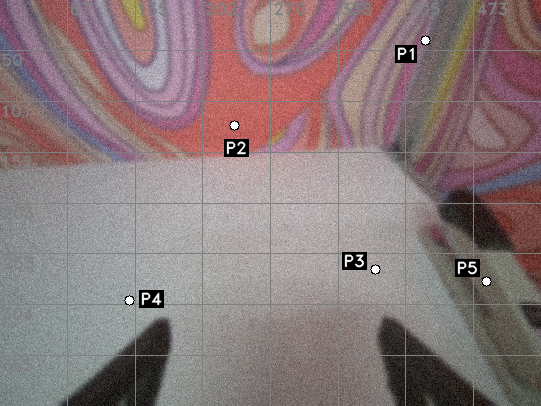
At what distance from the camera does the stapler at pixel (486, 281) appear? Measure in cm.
Approx. 17.2 centimeters

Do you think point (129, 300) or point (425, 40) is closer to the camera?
Point (129, 300)

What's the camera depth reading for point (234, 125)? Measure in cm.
Approx. 42.8 centimeters

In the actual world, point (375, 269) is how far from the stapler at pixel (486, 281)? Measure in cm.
Approx. 8.3 centimeters

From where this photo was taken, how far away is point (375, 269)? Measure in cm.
Approx. 22.9 centimeters

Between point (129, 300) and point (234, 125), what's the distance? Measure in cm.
Approx. 31.6 centimeters

